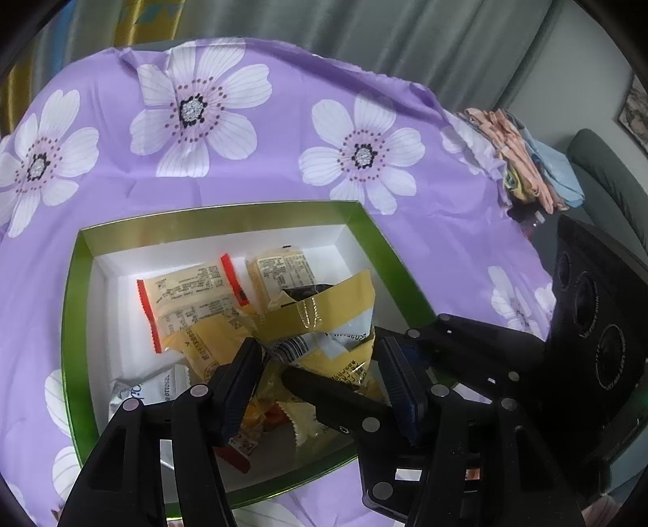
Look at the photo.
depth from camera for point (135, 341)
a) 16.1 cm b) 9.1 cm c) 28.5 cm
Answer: a
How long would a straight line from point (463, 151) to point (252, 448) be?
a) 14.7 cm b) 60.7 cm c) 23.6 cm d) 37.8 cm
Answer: b
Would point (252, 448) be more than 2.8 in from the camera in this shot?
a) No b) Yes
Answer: b
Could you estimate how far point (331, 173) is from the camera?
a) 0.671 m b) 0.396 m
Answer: b
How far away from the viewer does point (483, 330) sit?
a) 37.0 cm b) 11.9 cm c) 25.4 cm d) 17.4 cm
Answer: b
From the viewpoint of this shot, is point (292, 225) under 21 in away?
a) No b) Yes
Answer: b
